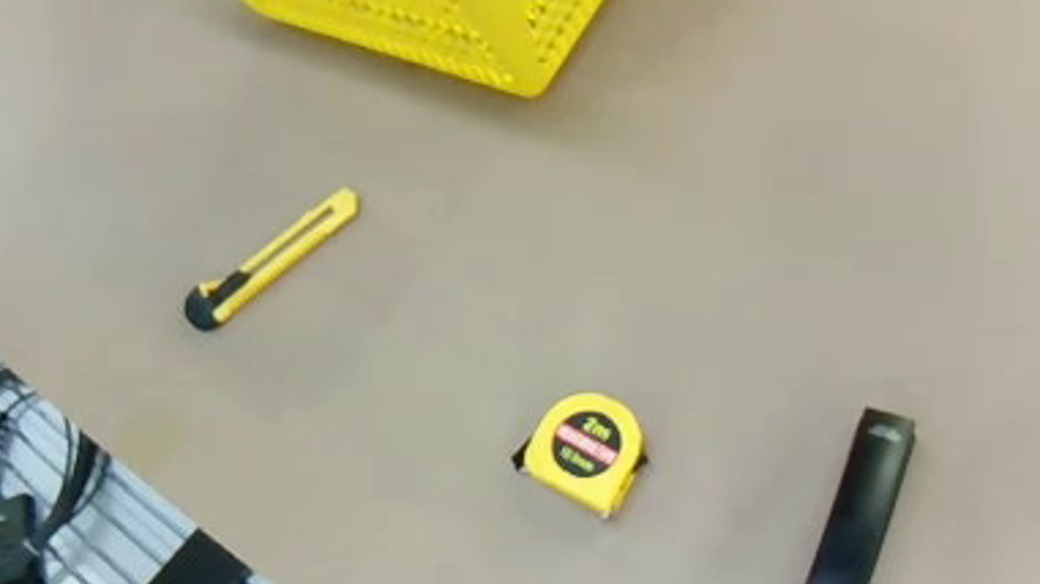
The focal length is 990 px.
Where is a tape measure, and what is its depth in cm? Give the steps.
Pixel: (585, 451)
Edges: (562, 492), (614, 400)
Size in pixels = sqrt((614 - 562)^2 + (492 - 400)^2) = 106 px
Actual size: about 5.9 cm
Depth = focal length * actual size / size in pixels = 990 * 5.9 / 106 = 55.1 cm
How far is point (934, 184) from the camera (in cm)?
54.6
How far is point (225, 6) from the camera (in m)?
0.805
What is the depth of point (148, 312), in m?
0.705
